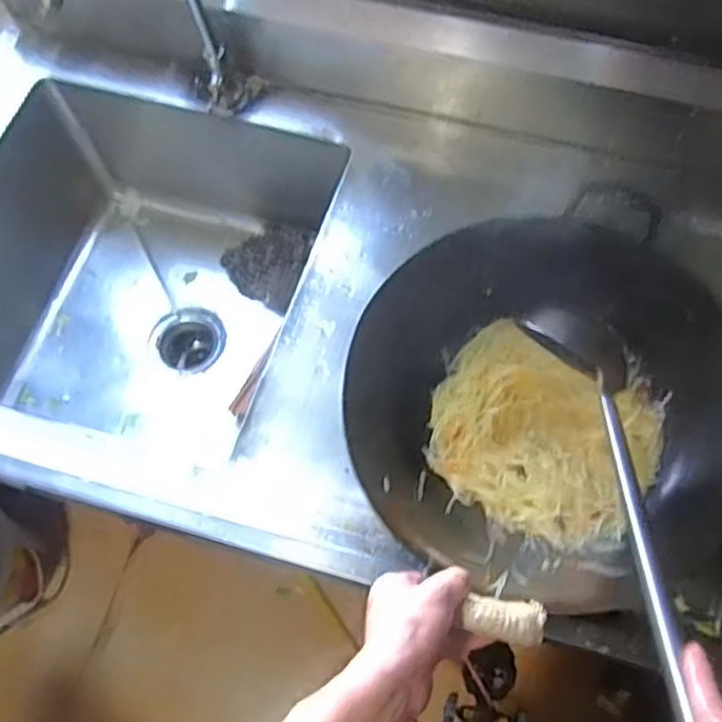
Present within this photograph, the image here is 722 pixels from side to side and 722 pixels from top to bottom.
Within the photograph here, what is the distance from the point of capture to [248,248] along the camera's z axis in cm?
120.9

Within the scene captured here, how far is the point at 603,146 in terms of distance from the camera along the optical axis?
3.046ft

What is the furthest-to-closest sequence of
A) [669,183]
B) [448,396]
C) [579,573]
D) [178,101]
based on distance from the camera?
1. [178,101]
2. [669,183]
3. [448,396]
4. [579,573]

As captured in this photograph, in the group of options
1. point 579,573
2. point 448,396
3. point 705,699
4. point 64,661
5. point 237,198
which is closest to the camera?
point 705,699

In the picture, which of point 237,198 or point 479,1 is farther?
point 237,198

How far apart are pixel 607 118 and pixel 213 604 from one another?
1350 millimetres

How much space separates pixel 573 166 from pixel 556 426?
0.372m

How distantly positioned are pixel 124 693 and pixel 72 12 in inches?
53.55

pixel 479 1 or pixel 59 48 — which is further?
pixel 59 48

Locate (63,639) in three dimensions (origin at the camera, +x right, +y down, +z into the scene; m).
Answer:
(-0.650, 0.615, 1.666)

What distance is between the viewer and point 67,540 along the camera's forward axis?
168.8cm

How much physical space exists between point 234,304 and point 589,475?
0.661m

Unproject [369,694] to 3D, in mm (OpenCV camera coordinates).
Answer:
(6, 217, 471)

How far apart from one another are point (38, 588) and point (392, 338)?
1.294 metres

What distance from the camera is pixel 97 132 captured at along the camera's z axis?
1240mm

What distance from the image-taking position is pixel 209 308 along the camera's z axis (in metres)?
1.206

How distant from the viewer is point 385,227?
918mm

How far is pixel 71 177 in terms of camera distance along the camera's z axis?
49.09 inches

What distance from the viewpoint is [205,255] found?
122.7 cm

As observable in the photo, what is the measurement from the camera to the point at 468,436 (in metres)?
0.764

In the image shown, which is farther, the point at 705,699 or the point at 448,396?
the point at 448,396

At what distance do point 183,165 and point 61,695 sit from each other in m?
1.180

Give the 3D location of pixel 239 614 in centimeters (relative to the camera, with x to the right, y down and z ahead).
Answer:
(-28.1, 59.3, 173.4)
